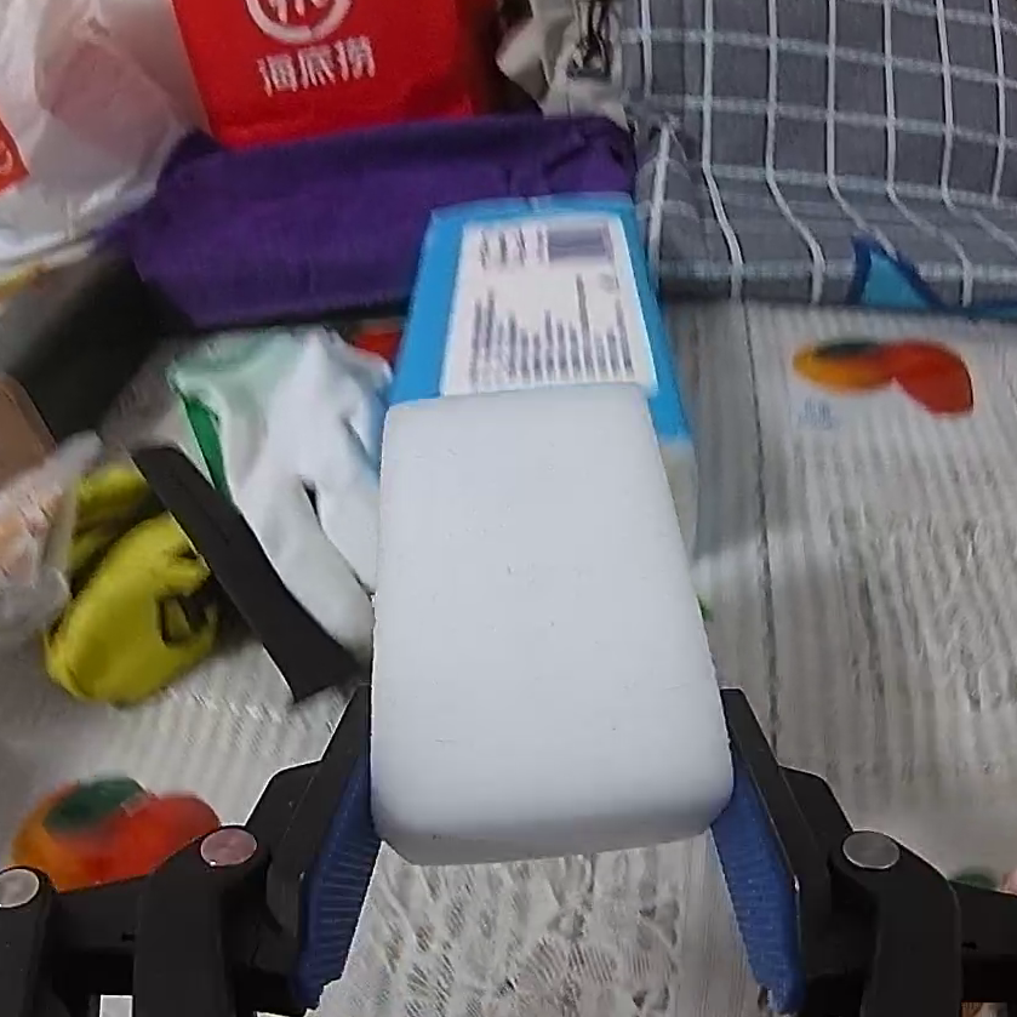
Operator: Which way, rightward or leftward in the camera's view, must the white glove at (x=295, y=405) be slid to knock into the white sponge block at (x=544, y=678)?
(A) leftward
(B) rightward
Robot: B
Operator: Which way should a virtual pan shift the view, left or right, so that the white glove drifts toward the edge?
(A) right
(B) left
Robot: A
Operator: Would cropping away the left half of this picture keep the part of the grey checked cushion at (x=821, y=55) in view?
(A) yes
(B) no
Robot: A
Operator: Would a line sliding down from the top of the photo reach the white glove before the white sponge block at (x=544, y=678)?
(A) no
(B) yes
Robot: B
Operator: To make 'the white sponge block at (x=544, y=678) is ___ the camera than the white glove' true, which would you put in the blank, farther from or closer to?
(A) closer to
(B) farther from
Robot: A
